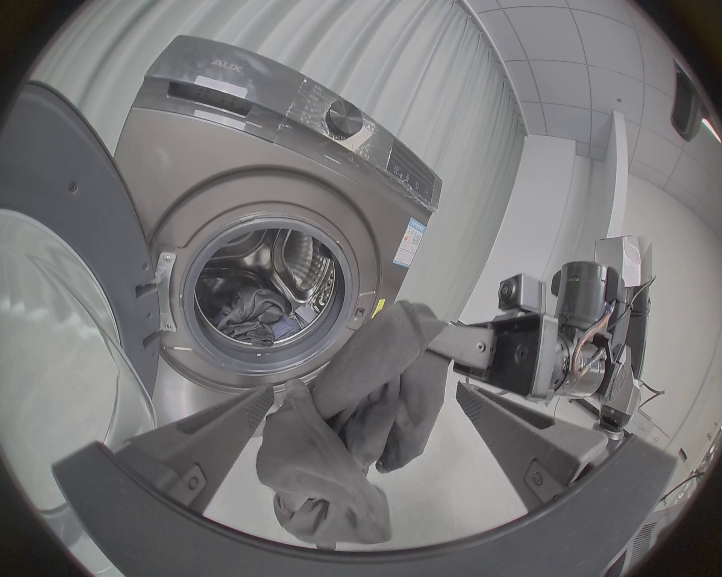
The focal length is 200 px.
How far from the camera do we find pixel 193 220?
21.1 centimetres

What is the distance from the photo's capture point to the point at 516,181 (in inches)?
74.24

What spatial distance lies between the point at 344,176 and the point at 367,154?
5.7 cm

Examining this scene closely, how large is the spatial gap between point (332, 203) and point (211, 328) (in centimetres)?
34.7

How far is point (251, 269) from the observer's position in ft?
1.812

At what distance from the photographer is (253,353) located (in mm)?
394

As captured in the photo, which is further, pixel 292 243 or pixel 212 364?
pixel 292 243

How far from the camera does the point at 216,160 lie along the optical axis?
7.49 inches

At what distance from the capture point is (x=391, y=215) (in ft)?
1.267

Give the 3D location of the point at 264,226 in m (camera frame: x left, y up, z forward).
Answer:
(0.145, 0.091, 0.267)

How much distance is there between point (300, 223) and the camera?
0.296 metres

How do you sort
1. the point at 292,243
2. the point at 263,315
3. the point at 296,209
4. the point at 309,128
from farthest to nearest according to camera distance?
the point at 292,243 → the point at 263,315 → the point at 296,209 → the point at 309,128

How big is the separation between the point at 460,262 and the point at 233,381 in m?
1.940

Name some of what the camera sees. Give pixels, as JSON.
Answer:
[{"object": "garment", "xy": [338, 443]}]

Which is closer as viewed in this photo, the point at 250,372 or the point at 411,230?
the point at 250,372

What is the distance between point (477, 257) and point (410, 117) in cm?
165.4

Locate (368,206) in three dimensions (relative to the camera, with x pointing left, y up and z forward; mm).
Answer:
(-14, 150, 348)

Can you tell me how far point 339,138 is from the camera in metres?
0.255
